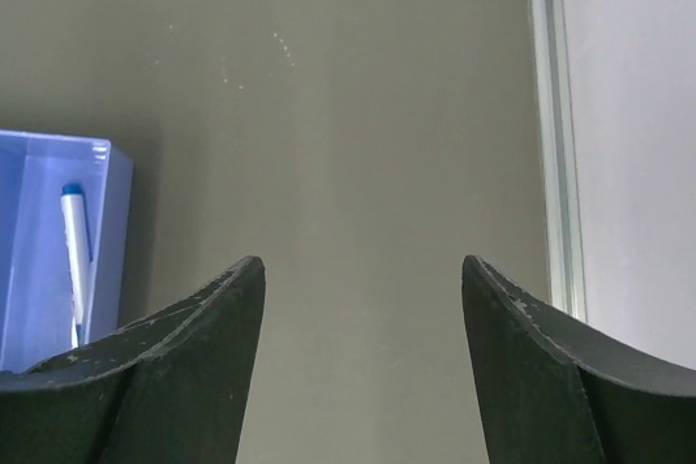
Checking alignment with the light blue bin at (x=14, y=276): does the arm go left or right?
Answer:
left
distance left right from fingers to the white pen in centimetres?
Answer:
left: 20.0cm
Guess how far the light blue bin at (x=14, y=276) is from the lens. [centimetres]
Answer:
33.8cm
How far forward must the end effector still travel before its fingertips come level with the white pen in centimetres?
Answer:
13.8cm
